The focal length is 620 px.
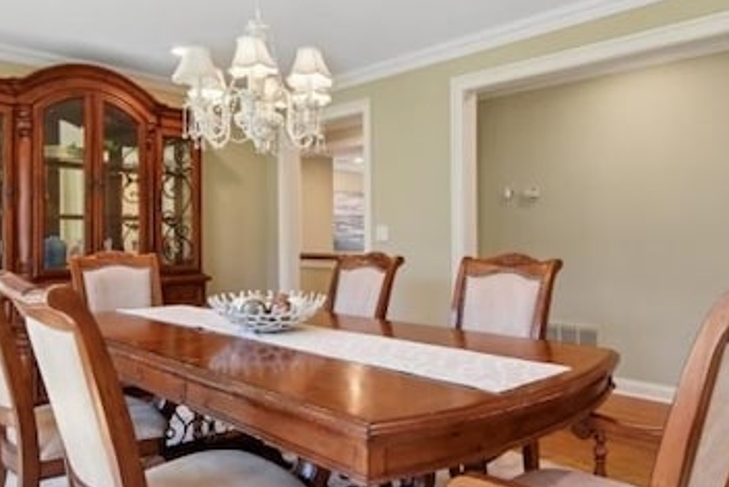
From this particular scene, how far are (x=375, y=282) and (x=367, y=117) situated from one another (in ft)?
6.05

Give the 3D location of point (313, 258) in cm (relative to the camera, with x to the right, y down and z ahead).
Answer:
(-58, 16, 730)

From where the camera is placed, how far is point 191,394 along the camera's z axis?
1668mm

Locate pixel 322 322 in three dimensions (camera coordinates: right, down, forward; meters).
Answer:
(-0.17, 0.33, 2.61)

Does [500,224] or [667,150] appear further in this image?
[500,224]

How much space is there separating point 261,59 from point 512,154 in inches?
122

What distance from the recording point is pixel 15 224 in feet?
12.2

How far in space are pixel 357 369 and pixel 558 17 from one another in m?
2.53

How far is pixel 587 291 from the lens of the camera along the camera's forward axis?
15.1 ft

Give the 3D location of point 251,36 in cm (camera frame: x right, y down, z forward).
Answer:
(-43, -80, 239)

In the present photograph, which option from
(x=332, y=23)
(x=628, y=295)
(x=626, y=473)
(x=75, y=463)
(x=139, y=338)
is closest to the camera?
(x=75, y=463)

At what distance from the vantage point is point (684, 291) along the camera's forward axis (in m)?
4.12

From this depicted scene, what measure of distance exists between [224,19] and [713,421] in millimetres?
3153

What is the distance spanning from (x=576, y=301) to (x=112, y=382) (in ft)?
13.1

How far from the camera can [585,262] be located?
4596 millimetres

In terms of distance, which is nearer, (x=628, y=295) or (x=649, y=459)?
(x=649, y=459)

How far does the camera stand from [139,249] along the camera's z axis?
4.21 metres

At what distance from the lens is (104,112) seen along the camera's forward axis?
399 centimetres

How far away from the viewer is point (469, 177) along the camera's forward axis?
3862 millimetres

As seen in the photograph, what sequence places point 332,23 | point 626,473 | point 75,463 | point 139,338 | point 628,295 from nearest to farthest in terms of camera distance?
point 75,463, point 139,338, point 626,473, point 332,23, point 628,295

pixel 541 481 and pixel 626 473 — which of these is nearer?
pixel 541 481

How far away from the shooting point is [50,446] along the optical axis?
2083 millimetres

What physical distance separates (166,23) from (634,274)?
3465 mm
